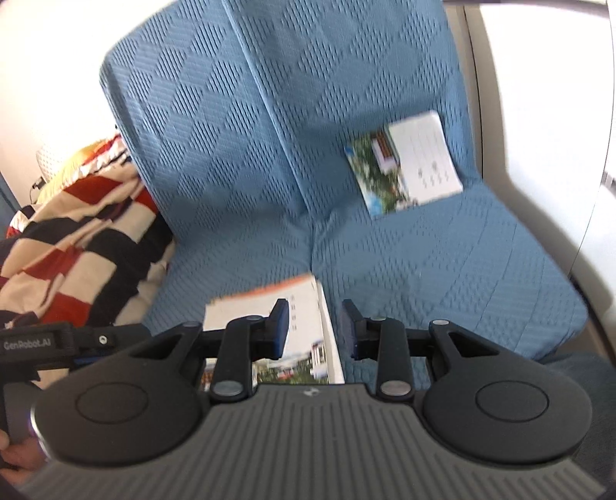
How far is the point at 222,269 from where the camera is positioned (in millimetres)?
539

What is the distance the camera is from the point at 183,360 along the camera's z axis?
6.3cm

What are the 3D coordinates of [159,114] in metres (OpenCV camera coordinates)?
(-0.304, -0.246, 0.450)

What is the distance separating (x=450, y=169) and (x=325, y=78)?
26.5 centimetres

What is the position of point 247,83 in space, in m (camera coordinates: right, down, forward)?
(-0.114, -0.264, 0.409)

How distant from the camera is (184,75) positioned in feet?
1.32

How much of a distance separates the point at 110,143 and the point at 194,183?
3.102 feet

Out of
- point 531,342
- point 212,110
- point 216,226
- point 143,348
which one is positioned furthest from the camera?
point 216,226

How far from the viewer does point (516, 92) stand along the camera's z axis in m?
0.35

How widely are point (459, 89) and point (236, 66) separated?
363mm

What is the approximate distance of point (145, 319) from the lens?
1.647 ft

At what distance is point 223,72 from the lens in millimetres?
400

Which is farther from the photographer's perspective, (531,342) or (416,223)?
(416,223)

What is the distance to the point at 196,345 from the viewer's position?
75 mm

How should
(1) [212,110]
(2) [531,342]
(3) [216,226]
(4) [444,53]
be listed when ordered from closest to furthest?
(2) [531,342] → (4) [444,53] → (1) [212,110] → (3) [216,226]

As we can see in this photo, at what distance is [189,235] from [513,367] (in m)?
0.68

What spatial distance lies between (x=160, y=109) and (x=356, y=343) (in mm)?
555

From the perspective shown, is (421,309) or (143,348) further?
(421,309)

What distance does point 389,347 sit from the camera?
0.07m

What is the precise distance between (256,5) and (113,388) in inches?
18.13

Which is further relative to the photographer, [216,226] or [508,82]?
[216,226]

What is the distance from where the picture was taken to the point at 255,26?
1.072 feet

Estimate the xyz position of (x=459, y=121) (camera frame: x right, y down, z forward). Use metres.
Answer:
(0.239, -0.198, 0.394)
